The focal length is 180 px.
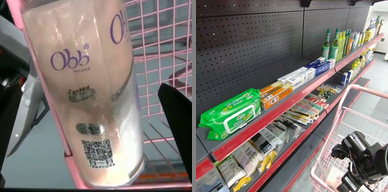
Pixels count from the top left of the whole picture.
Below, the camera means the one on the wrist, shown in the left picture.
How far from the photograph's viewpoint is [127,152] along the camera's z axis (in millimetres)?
178

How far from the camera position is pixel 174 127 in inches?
4.45

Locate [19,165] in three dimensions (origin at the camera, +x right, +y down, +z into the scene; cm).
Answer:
(-45.3, 41.1, 101.0)

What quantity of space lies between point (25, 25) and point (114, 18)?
0.065 m

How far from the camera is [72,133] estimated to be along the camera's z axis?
16.8cm

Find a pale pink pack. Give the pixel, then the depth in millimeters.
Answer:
[84,91], 140 millimeters

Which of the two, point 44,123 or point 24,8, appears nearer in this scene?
point 24,8

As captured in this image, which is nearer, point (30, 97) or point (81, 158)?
point (81, 158)

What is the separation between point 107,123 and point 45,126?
785 millimetres

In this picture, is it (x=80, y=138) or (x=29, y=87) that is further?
(x=29, y=87)

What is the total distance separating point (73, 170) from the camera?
22.0cm

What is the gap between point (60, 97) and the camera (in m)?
0.150

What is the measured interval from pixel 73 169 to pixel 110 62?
0.487ft

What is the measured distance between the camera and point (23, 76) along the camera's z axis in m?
0.659

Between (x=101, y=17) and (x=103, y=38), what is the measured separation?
0.014m

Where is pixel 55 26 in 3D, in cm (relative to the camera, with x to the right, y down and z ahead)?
(-2.7, -4.7, 11.8)

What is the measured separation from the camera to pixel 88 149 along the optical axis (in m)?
0.169

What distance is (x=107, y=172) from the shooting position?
182 mm
